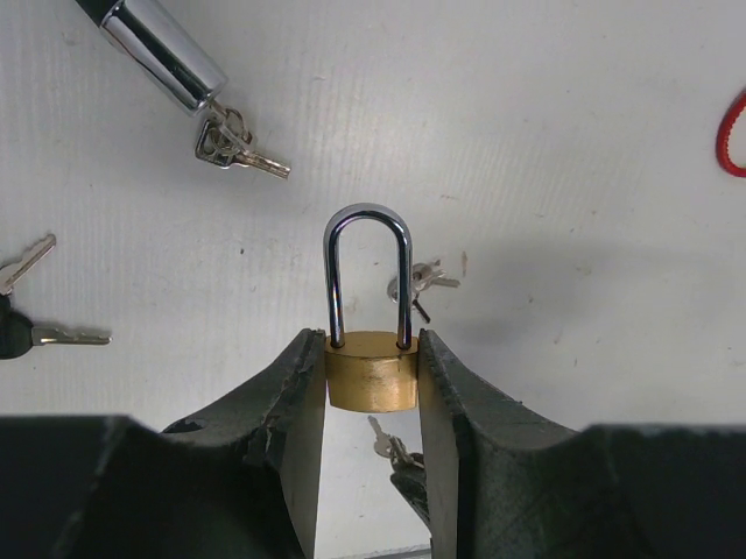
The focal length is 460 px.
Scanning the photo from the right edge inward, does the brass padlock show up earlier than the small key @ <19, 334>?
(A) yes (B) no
(A) yes
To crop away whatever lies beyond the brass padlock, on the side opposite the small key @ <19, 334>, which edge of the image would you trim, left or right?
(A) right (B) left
(A) right
